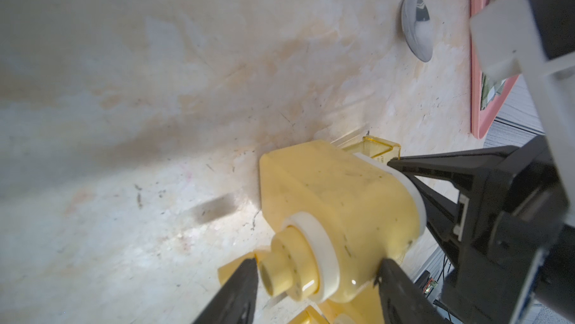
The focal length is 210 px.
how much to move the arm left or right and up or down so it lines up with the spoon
Shift 9 centimetres right and 9 centimetres up.

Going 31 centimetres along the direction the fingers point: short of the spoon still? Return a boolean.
False

